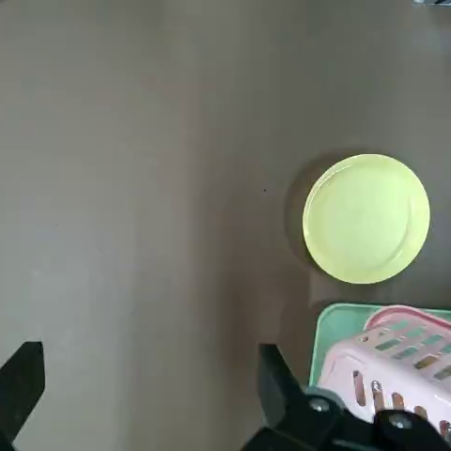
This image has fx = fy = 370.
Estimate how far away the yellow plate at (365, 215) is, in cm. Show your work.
Physical size ≈ 18.5 cm
Opposite edges: (366, 154), (366, 283)
Apparent size = 283 − 154 = 129 px
Depth = focal length × physical size / apparent size = 370 × 18.5 / 129 = 53.1 cm
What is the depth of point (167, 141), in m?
0.510
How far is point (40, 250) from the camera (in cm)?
52.0
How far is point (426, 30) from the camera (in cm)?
50.5
